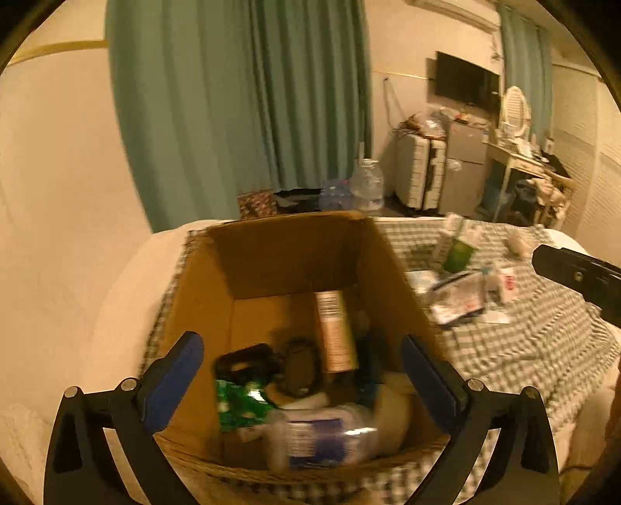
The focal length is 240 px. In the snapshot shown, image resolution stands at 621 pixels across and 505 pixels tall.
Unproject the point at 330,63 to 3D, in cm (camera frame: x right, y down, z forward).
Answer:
(23.2, -158.7, 138.0)

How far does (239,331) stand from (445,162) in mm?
1792

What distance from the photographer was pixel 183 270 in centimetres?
23.9

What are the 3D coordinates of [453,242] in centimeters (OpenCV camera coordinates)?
(26.0, -4.0, 35.0)

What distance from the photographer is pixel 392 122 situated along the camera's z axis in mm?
1612

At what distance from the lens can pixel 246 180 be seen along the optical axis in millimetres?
1553

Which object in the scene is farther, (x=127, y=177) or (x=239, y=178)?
(x=239, y=178)

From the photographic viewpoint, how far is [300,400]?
0.252 meters

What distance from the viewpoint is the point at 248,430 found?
22.5cm

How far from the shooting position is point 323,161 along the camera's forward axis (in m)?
1.953

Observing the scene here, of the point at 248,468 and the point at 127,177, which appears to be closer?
the point at 248,468

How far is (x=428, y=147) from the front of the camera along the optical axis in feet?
4.449

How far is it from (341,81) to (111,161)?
1826 mm

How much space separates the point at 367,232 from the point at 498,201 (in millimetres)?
2114

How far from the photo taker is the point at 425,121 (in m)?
1.362

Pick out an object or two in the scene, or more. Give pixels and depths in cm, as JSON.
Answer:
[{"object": "cardboard box", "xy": [295, 256], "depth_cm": 33.6}]

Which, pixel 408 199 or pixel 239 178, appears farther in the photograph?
pixel 408 199

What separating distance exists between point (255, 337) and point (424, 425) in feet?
0.824
